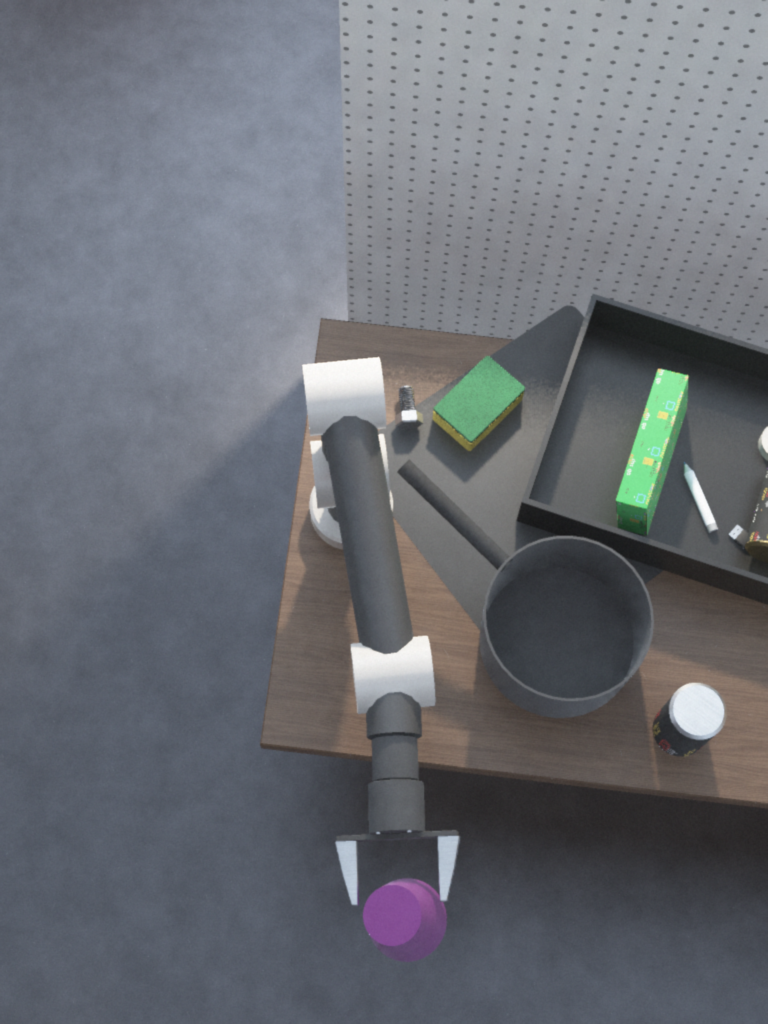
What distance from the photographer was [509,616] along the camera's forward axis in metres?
1.979

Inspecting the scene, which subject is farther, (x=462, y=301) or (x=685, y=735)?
(x=462, y=301)

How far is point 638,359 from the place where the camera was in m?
2.092

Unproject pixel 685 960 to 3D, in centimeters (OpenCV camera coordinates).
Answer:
(48.7, 72.4, 257.0)

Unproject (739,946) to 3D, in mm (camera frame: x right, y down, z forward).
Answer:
(576, 704, 2577)

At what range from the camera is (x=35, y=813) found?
8.644 feet

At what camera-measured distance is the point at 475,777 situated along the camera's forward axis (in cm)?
266.0

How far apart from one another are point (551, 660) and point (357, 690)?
1.052ft

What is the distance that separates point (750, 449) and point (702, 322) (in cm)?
67.1

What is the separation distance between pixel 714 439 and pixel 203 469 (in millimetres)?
1075

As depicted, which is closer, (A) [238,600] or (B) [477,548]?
(B) [477,548]

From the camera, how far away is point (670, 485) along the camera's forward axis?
2.037 meters

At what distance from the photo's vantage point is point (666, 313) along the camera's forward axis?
266.2cm

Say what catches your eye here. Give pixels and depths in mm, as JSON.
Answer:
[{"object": "can", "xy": [689, 719], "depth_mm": 1821}, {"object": "sponge", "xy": [478, 403], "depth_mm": 2034}]

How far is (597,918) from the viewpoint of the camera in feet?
8.495

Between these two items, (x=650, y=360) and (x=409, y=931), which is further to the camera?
(x=650, y=360)

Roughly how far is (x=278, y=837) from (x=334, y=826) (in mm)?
94

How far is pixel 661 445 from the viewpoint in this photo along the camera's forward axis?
6.401 ft
